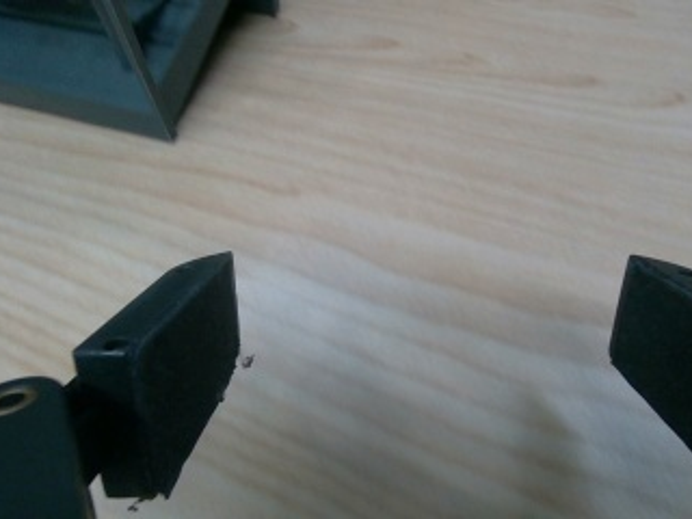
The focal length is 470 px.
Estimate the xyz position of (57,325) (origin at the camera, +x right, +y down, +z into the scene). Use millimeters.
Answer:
(-82, 19, 140)

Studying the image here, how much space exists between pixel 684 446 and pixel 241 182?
0.492ft

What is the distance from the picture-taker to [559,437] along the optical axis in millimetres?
110

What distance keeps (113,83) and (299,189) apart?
8.0 cm

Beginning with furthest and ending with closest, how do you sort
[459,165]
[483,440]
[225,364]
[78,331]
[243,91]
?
1. [243,91]
2. [459,165]
3. [78,331]
4. [483,440]
5. [225,364]

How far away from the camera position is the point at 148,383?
0.07 meters

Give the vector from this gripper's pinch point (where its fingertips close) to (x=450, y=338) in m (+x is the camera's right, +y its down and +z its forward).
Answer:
(0.012, 0.015, 0.016)

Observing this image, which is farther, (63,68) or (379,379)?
(63,68)

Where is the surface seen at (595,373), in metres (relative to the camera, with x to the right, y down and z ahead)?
(0.065, 0.030, 0.118)

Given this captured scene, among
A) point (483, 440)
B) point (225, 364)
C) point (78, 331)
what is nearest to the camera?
point (225, 364)

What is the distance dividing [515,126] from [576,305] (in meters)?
0.08

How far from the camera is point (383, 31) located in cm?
21.5

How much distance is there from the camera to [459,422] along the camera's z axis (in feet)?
0.38

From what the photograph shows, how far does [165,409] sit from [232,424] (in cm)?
5.3

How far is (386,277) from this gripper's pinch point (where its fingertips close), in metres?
0.03

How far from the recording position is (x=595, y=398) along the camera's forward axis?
0.12m

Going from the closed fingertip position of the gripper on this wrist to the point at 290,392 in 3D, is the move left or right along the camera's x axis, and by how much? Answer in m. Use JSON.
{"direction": "left", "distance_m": 0.031}

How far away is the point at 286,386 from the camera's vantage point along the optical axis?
0.405 ft

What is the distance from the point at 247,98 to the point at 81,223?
78 mm

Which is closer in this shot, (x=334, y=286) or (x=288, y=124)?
(x=334, y=286)

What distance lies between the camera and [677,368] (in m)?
0.07

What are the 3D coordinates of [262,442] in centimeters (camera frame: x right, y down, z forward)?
(-2.0, 4.5, 11.6)

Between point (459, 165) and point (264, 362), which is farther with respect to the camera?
point (459, 165)

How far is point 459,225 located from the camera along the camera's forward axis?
0.15 meters

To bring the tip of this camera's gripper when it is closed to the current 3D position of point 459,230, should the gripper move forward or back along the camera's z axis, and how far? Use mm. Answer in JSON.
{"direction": "forward", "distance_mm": 36}

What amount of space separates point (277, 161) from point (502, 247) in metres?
0.08

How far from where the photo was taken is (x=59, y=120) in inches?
7.62
